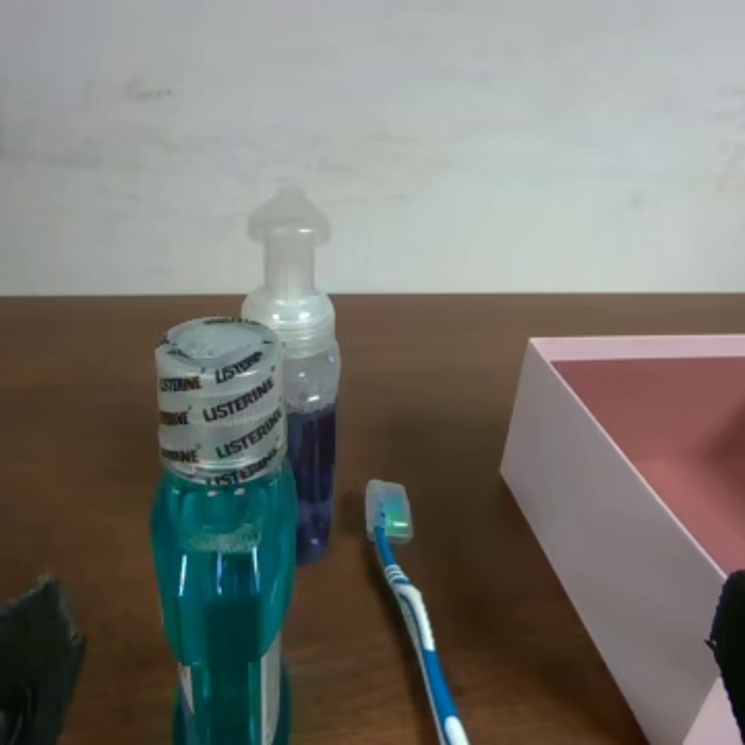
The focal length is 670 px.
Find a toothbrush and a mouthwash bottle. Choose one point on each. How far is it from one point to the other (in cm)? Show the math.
Toothbrush: at (390, 528), depth: about 34.8 cm
Mouthwash bottle: at (224, 508), depth: about 16.6 cm
Gap in the image plane: about 6.0 cm
Depth gap = 34.8 - 16.6 = 18.2 cm
Straight-line distance = sqrt(gap in the image plane^2 + depth gap^2) = sqrt(6.0^2 + 18.2^2) = 19.2 cm
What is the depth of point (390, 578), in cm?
32.1
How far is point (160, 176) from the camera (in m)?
0.550
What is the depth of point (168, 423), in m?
0.161
